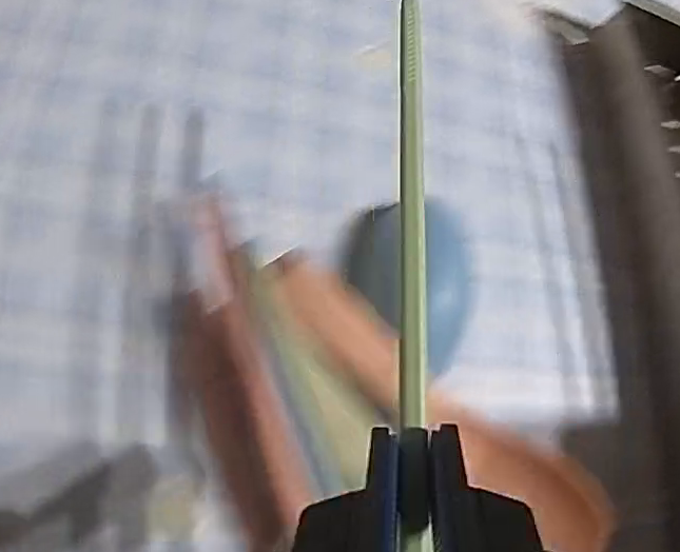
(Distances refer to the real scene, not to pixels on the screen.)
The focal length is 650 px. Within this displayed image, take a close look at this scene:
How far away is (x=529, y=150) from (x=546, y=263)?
0.178ft

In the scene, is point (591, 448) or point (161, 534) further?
point (591, 448)

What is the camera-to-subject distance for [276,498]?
194 mm

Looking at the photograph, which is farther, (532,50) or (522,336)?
(532,50)

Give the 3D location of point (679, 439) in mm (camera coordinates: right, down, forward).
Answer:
(144, 70, 244)

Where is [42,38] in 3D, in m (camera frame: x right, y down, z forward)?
(-0.113, -0.089, 0.214)

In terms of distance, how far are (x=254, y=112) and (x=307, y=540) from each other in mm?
178

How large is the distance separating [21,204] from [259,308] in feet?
0.290

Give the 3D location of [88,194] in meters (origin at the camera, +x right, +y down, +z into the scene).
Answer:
(-0.084, -0.027, 0.204)

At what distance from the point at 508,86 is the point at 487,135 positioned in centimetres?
3.5

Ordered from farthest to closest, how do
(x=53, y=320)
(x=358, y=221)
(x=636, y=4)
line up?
(x=636, y=4), (x=358, y=221), (x=53, y=320)

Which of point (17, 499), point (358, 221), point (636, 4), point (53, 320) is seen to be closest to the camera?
point (17, 499)

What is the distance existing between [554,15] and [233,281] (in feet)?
0.791

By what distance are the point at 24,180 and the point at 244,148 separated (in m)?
0.079

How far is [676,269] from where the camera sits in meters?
0.251

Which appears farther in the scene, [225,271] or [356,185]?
[356,185]

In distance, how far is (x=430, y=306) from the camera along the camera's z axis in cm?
21.2

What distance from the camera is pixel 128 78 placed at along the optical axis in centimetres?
22.2

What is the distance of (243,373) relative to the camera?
0.666ft

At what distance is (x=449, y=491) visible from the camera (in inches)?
3.81

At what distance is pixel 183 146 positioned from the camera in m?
0.222

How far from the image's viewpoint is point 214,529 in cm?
18.5

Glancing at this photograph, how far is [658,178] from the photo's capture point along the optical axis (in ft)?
0.868
